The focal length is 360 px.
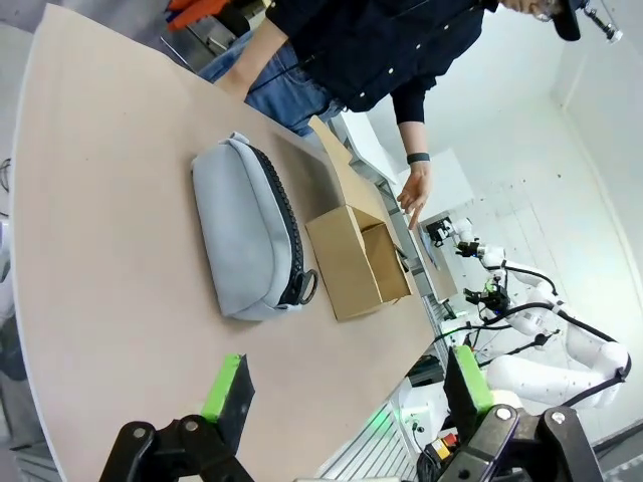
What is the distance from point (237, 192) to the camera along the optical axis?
0.396 meters

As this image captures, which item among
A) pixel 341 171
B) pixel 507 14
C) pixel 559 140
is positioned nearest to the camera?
pixel 341 171

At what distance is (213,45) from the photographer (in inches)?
83.35

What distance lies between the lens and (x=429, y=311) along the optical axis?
202.7cm

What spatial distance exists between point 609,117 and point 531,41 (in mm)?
918

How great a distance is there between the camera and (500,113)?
314.9cm

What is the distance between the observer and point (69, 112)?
0.279 m

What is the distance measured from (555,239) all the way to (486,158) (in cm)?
105.5

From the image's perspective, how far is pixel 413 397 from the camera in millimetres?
1023

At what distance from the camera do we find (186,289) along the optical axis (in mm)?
345

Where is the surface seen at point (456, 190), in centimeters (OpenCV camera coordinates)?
(92.6, -38.5, 236.4)

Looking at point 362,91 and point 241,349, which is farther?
point 362,91

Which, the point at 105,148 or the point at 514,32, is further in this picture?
the point at 514,32

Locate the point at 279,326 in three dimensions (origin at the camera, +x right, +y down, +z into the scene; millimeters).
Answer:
(-54, 104, 459)

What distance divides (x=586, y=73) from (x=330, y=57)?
2.840 meters

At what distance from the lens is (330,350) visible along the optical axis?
0.545m

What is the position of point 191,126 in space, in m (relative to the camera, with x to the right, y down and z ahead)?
(-0.178, -0.165, 0.458)

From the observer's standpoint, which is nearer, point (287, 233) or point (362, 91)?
point (287, 233)

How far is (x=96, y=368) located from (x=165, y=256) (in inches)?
5.44

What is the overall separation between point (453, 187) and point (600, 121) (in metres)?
1.653

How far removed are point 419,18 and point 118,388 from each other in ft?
2.624

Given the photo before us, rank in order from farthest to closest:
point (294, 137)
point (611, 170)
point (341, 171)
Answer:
point (611, 170) > point (294, 137) > point (341, 171)

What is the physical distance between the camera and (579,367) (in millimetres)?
2891
